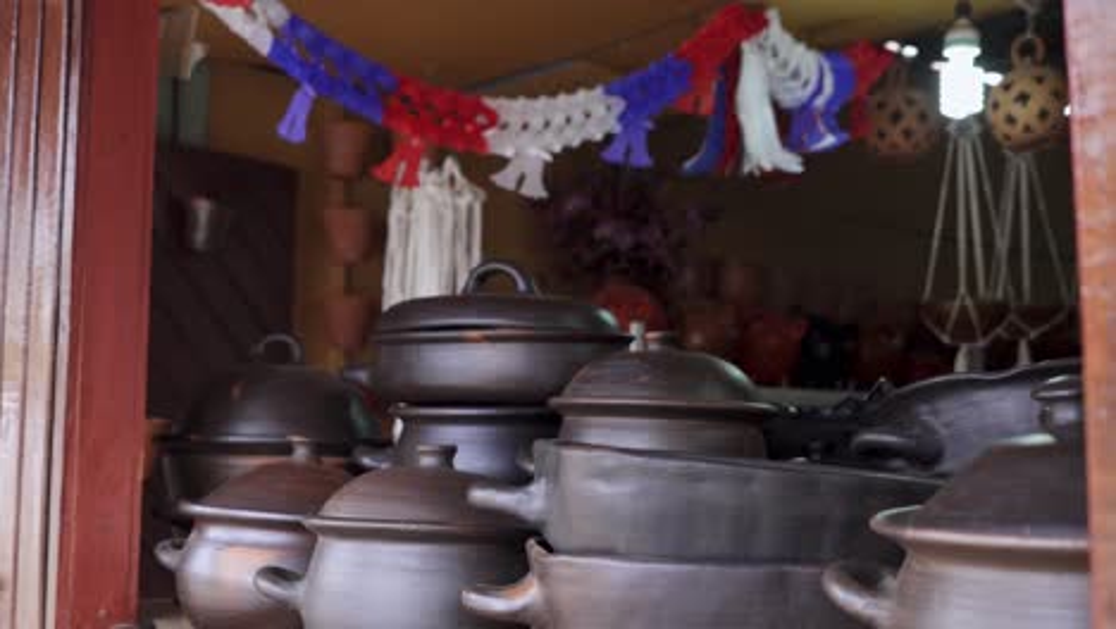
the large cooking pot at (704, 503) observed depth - 1.967 m.
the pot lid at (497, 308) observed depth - 2.262 m.
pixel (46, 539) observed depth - 2.312 m.
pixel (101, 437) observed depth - 2.335 m.
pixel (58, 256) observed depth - 2.328 m.
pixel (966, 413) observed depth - 2.125 m.
